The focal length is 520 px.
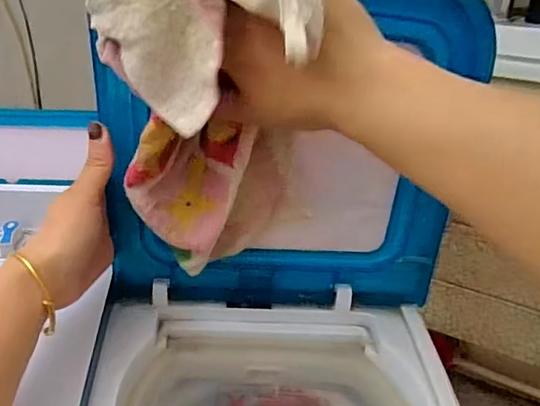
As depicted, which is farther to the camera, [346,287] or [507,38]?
[507,38]

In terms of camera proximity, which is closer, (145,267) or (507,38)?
(145,267)

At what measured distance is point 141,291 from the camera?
17.34 inches

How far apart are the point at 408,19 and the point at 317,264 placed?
20.5cm

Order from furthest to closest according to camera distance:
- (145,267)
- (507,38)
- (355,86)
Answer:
(507,38) → (145,267) → (355,86)

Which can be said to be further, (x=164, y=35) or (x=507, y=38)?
(x=507, y=38)

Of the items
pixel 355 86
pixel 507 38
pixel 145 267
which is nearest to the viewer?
pixel 355 86

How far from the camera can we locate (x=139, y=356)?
0.401 m

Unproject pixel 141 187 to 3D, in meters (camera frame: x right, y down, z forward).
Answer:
(-0.094, -0.010, 0.367)

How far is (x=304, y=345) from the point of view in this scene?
46.9 cm

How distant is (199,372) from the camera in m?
0.449

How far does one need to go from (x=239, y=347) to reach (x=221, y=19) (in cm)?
28.9

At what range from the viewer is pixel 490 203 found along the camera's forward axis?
0.853ft

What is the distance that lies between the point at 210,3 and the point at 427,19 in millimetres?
161

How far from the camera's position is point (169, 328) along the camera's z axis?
0.439 m

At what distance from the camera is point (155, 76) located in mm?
311

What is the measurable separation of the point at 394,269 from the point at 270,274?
10.5 centimetres

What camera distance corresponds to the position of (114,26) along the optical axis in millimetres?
301

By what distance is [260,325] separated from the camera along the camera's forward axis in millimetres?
467

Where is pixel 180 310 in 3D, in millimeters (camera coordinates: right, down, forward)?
(-81, 95, 446)

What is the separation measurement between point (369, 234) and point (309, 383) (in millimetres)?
144

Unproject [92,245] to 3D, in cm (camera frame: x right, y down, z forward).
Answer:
(-13.2, 3.2, 36.7)

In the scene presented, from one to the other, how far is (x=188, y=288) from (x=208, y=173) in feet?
0.395
